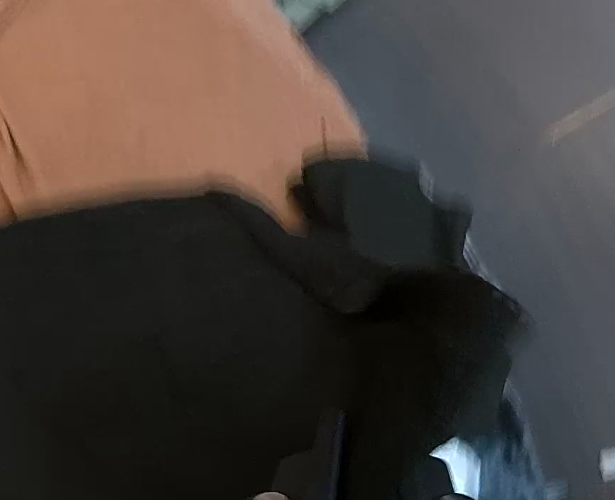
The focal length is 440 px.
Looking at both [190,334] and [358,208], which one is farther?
[358,208]

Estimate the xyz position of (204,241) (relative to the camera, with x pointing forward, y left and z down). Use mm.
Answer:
(247, 59, -6)

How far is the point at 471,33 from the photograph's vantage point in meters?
1.138

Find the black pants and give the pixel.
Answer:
(415, 353)

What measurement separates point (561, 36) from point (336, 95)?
836 millimetres

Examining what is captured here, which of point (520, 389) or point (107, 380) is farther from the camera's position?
point (520, 389)

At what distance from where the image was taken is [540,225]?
1.124 meters

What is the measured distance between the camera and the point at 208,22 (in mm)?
452

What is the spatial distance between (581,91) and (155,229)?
119.3 centimetres

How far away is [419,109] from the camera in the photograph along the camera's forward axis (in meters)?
1.285

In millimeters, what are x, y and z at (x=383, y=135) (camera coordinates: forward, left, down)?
(1374, -239, -375)

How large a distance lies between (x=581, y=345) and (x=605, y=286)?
20.1cm

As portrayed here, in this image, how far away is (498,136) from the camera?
1151 millimetres

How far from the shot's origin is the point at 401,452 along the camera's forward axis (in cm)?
8.6

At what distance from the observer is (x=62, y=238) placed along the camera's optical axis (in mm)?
208

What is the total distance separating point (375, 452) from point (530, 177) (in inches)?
48.20

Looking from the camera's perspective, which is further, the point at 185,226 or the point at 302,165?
the point at 302,165

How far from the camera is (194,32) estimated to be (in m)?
0.434
